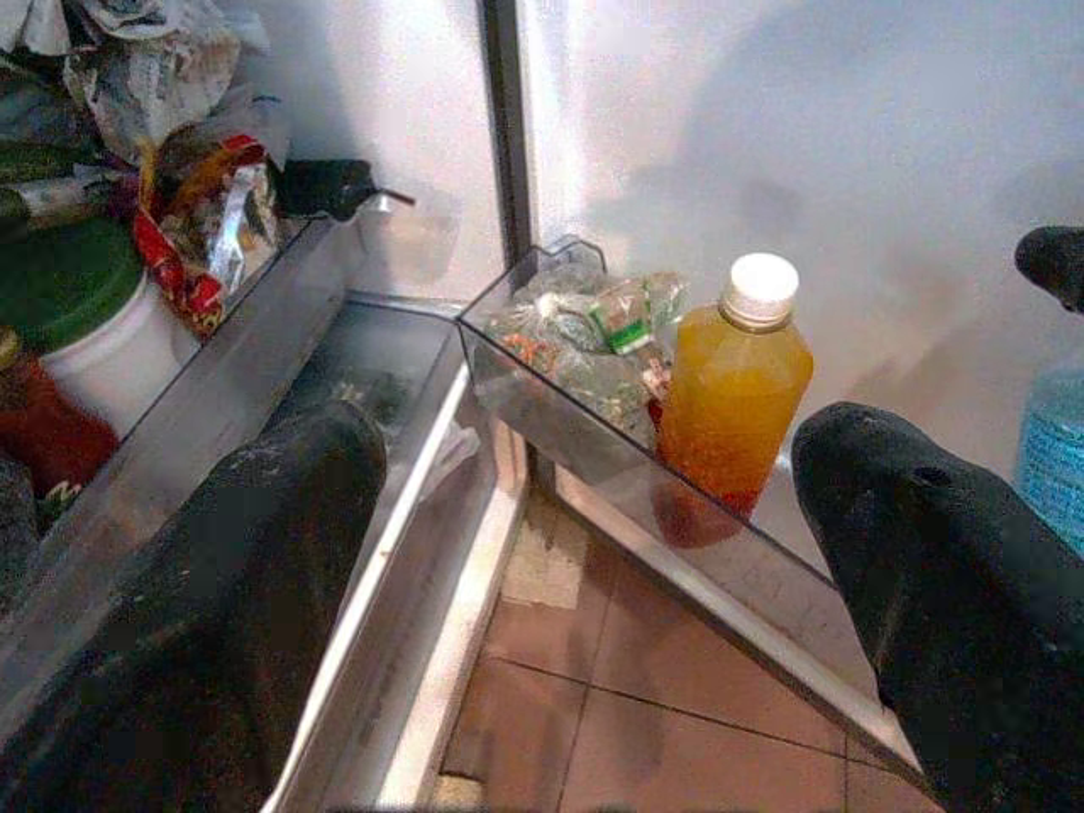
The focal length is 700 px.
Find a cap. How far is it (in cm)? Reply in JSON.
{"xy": [763, 283], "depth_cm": 27.2}
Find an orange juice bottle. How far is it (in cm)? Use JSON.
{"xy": [742, 363], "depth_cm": 28.9}
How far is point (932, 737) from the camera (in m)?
0.071
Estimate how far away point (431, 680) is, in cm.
66.9
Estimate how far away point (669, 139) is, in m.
0.387
